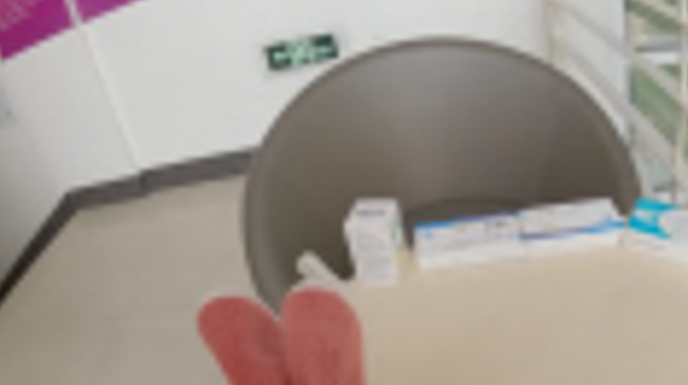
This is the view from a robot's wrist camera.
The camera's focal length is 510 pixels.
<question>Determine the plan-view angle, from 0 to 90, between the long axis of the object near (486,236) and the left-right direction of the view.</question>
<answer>Roughly 7 degrees.</answer>
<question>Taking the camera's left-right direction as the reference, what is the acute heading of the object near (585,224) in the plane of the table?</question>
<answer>Roughly 5 degrees.</answer>
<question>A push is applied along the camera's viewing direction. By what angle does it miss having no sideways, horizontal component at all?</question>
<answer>Roughly 61 degrees.</answer>
